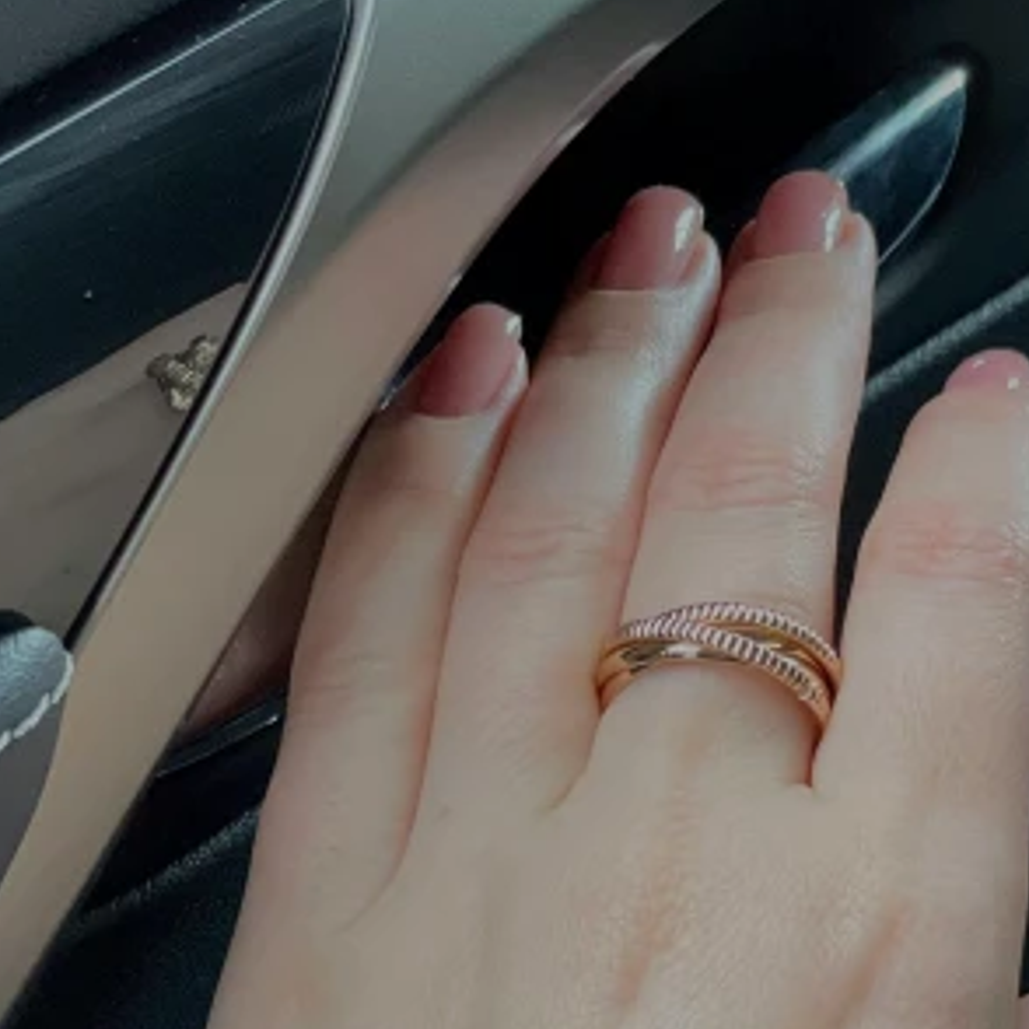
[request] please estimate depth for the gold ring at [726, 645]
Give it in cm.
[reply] That's 37.4cm.
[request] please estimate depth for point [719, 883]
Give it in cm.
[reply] That's 36.6cm.
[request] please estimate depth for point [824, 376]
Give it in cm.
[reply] That's 38.7cm.
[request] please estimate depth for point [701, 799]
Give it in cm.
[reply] That's 36.9cm.
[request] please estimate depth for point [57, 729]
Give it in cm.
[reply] That's 36.5cm.
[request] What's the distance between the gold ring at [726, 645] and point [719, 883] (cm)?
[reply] The distance is about 2.2cm.
